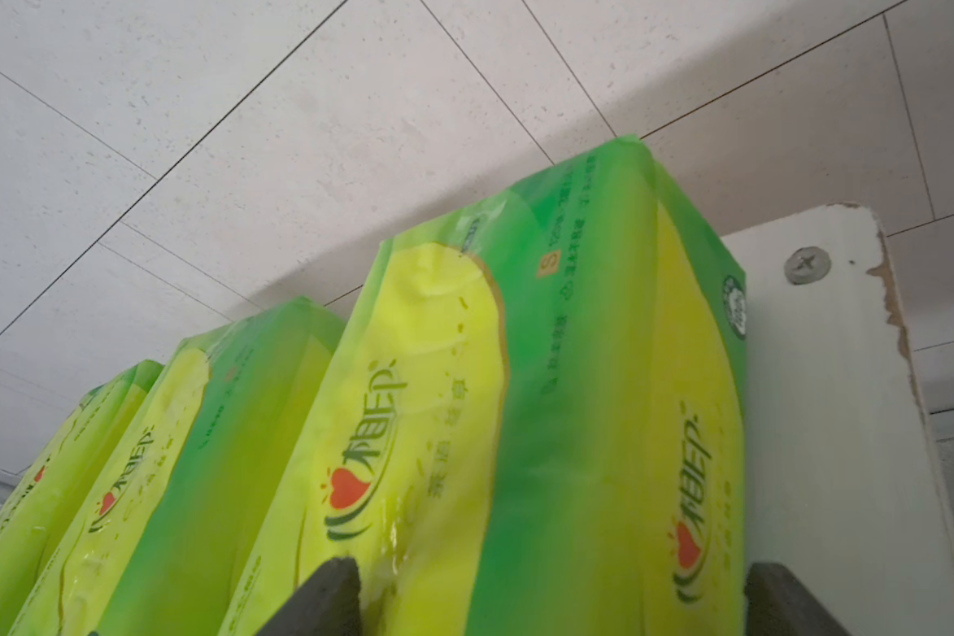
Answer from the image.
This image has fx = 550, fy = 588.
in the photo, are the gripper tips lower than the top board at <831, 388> yes
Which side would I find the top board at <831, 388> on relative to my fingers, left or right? right
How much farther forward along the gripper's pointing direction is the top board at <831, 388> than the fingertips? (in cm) 4.5 cm
